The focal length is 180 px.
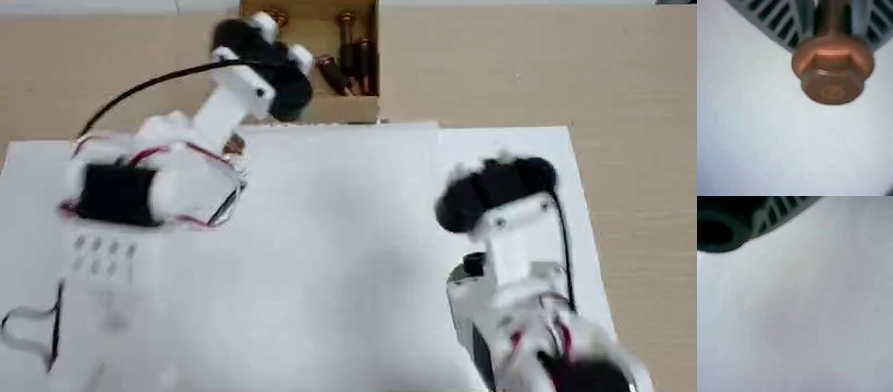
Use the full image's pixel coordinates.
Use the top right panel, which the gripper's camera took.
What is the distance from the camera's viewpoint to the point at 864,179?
263 mm

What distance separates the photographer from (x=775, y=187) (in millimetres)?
294

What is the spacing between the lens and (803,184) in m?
0.28

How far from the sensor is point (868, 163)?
0.26 metres

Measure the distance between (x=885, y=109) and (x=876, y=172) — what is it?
8.7 centimetres

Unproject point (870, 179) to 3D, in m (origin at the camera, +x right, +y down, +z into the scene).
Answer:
(0.103, 0.112, 0.261)

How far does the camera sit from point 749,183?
0.30m

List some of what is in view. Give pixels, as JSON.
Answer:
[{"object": "copper bolt", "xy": [832, 69]}]

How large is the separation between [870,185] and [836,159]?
2.13 inches

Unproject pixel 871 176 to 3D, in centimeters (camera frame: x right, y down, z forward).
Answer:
(10.5, 10.8, 26.1)

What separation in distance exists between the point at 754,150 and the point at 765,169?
3.6 cm

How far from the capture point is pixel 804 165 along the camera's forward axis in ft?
0.93

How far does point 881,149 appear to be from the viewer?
0.852 ft

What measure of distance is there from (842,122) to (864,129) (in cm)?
3.2

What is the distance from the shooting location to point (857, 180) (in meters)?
0.27
